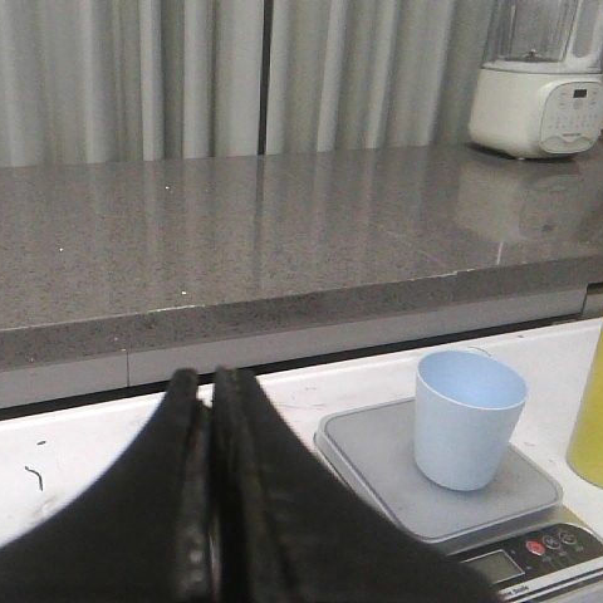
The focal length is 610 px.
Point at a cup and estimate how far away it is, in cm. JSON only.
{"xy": [483, 408], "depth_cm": 41.2}
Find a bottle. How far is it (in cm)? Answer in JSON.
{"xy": [594, 442], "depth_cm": 51.9}
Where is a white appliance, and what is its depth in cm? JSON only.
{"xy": [538, 101], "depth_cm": 115.7}
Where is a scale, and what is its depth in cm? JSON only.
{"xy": [510, 528], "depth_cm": 44.0}
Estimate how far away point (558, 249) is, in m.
0.765
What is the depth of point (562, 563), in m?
0.420
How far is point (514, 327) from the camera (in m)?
0.776
